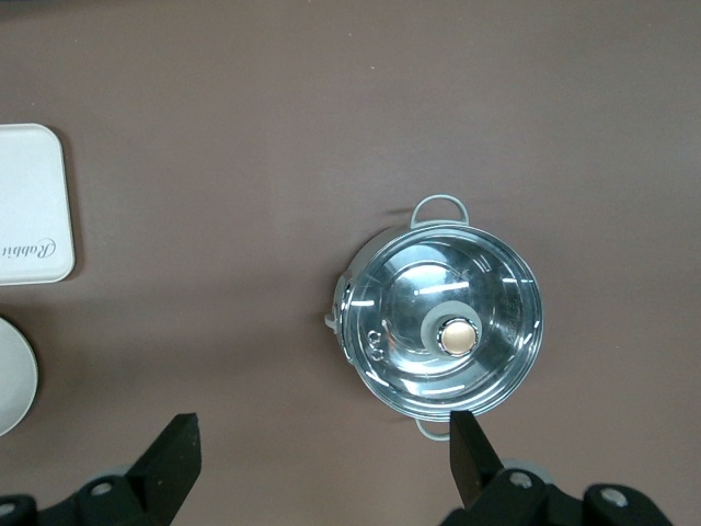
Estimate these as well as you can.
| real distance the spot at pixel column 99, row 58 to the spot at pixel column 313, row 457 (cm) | 65.5 |
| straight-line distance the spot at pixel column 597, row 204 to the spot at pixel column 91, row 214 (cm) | 74.4 |
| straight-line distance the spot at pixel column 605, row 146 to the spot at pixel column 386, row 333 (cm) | 43.2 |
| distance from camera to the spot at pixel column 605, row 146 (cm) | 63.0 |
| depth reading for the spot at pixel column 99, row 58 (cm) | 58.1 |
